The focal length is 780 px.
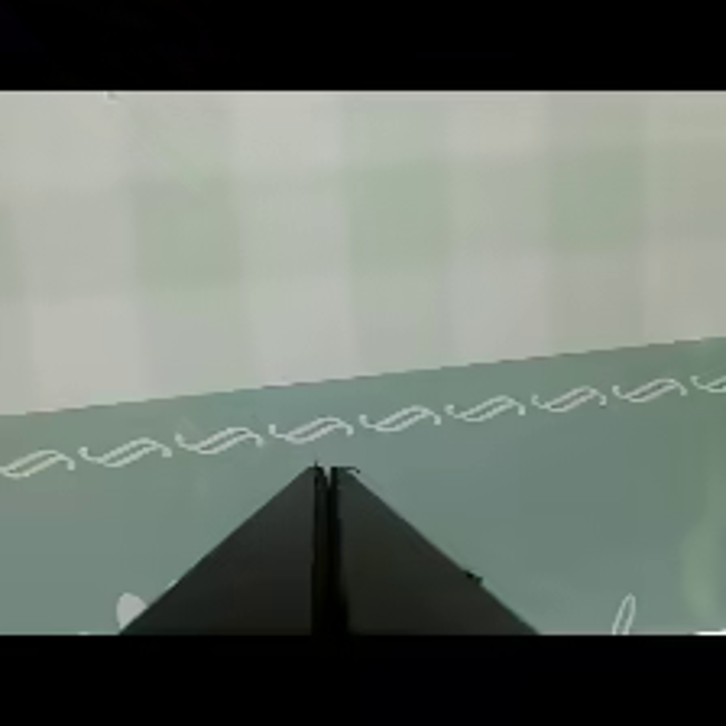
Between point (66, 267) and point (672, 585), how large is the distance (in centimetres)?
27.5

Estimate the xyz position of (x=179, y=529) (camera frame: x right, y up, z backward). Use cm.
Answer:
(-6.0, -5.8, -29.4)

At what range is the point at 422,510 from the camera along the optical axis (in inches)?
12.11

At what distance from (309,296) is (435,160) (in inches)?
2.68

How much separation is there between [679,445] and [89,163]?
0.829 feet

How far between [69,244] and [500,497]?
0.619 feet

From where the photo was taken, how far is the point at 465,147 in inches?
11.25

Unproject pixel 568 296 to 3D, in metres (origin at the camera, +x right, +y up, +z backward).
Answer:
(0.089, 0.031, -0.302)

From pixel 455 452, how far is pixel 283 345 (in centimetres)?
8.0

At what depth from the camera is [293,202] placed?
280 millimetres

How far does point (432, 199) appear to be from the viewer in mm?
287

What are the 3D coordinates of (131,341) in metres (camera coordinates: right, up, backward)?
(-0.074, 0.012, -0.279)

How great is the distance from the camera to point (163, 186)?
10.69 inches

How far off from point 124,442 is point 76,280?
6.1 centimetres

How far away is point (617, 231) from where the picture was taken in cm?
30.0

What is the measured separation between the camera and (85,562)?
29.1cm

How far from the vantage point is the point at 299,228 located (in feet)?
0.924

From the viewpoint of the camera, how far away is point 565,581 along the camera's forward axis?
0.322 metres
